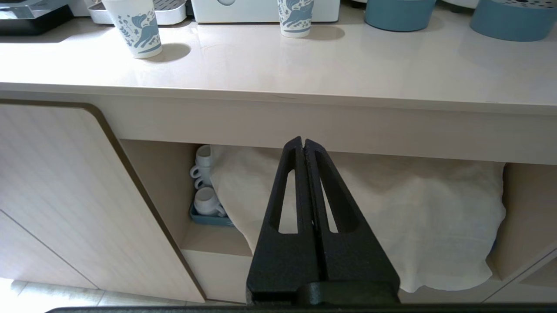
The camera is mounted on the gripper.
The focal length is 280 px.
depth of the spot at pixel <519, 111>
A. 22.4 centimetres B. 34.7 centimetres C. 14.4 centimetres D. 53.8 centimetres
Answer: B
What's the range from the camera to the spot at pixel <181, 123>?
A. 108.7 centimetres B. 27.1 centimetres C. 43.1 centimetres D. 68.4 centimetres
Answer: C
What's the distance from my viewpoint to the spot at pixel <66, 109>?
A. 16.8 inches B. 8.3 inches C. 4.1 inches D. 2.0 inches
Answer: A
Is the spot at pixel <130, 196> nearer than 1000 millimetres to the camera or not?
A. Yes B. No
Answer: A
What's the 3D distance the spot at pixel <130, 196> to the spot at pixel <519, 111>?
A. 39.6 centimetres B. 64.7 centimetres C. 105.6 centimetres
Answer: B
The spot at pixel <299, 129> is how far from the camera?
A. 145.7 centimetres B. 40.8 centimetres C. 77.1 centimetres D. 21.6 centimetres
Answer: B
